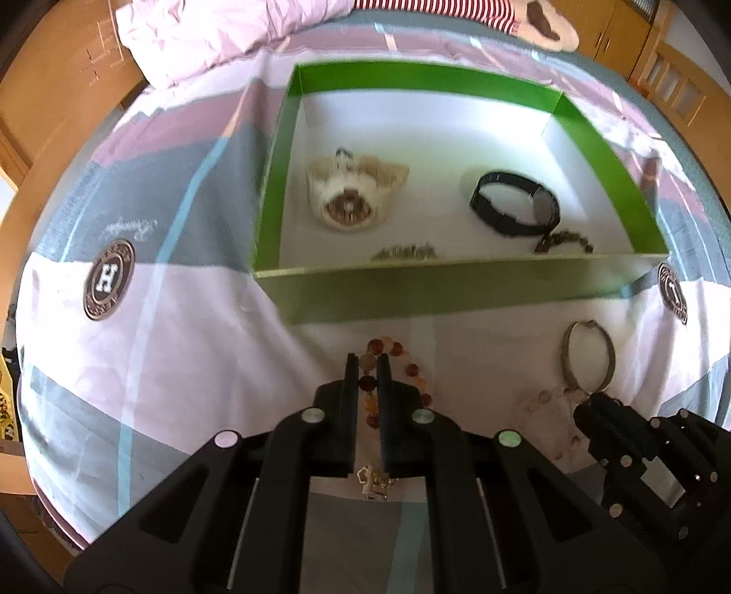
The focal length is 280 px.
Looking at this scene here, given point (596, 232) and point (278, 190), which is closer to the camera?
point (278, 190)

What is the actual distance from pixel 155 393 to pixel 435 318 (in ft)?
0.64

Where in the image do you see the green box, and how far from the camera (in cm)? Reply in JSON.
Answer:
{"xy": [457, 292], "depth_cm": 13.5}

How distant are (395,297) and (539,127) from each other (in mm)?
281

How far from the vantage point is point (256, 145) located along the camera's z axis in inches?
8.95

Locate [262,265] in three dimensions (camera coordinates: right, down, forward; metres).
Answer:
(-0.043, -0.010, 0.111)

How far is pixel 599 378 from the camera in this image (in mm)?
149

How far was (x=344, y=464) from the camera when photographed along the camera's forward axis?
65 mm

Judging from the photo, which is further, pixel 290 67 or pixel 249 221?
pixel 290 67

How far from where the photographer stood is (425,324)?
6.57 inches

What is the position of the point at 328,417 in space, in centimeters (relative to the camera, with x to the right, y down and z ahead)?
(-1.1, 3.9, 7.9)

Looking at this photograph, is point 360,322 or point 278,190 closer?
point 278,190

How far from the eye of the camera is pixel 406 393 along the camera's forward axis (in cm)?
9.1

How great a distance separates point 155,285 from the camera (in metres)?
0.17

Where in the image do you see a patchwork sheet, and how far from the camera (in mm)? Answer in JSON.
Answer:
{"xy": [182, 347], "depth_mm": 158}

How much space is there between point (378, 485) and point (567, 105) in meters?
0.36

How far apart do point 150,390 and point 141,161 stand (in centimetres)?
27.9

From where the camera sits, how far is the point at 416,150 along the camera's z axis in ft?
0.74

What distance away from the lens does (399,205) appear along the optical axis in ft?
0.66
